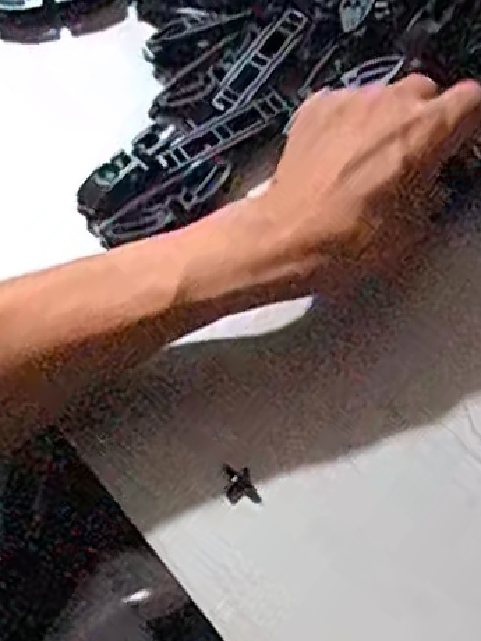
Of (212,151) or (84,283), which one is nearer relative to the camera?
(84,283)

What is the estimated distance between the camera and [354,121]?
35.7cm

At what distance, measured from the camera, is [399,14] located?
1.474 feet

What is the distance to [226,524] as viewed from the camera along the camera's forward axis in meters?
0.365

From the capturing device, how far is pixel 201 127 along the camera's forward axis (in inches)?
17.58

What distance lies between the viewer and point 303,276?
0.353 m

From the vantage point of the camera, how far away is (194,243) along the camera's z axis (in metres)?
0.352

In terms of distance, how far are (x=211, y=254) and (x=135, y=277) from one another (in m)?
0.033

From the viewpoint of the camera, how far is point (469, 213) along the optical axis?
16.42 inches

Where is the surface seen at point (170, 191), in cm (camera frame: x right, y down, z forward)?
(-3.5, -6.5, 43.1)

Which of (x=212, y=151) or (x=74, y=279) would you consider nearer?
(x=74, y=279)

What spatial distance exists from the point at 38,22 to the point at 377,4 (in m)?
0.201

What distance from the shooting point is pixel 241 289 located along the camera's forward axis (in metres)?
0.349

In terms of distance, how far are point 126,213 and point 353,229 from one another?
0.418 ft

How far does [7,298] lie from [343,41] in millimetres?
232

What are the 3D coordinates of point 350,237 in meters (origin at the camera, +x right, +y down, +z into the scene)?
(0.048, -0.035, 0.352)

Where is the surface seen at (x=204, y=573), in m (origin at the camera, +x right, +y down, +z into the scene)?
(-0.016, 0.112, 0.360)

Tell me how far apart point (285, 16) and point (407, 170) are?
165 millimetres

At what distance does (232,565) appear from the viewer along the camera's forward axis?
362 millimetres

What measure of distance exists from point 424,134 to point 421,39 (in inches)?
4.79
